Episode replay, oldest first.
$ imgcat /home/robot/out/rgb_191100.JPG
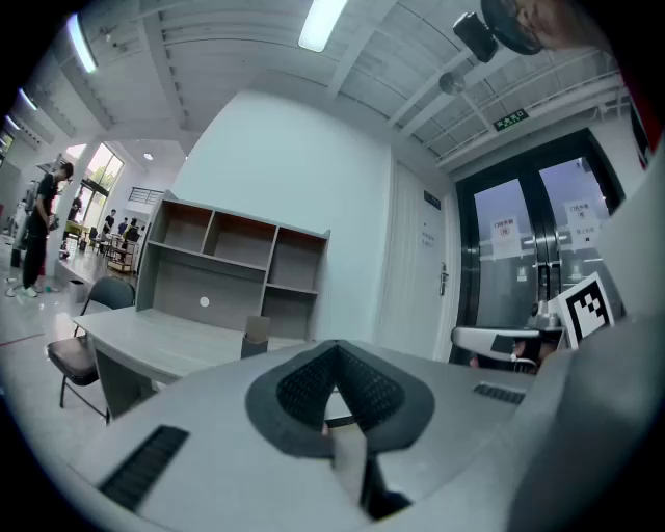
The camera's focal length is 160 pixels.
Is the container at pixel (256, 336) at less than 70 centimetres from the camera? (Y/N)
Y
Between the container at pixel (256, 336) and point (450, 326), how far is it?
179.5 centimetres
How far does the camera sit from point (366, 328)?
97.9 centimetres
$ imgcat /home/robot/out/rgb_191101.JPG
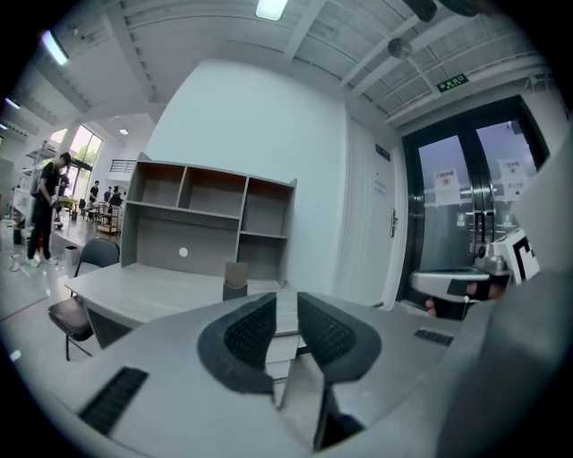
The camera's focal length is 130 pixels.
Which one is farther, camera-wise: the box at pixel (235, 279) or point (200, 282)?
Point (200, 282)
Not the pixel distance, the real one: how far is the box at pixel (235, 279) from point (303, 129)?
105.2 centimetres
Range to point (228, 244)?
70.3 centimetres
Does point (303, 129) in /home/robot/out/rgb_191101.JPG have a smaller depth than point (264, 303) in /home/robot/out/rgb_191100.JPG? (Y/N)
N
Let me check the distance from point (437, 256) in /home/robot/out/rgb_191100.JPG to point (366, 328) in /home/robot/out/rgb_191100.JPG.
105.4 centimetres
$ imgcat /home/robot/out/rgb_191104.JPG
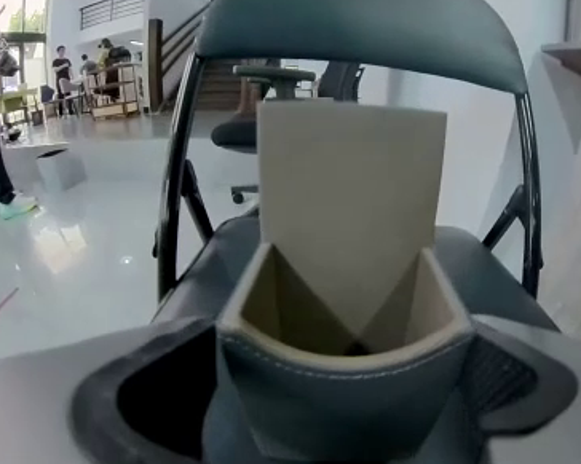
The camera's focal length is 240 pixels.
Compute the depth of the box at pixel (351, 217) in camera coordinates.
11.0 centimetres
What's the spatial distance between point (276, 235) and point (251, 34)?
27.0 centimetres
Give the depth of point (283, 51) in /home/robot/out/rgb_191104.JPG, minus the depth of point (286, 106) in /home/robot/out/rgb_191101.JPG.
-56.3 centimetres
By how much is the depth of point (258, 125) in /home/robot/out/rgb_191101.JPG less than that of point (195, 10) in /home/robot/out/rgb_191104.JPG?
216.2 centimetres
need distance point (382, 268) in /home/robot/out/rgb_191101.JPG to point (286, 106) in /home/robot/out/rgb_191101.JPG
176.5 centimetres
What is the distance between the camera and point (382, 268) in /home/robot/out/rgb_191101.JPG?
126.1 centimetres
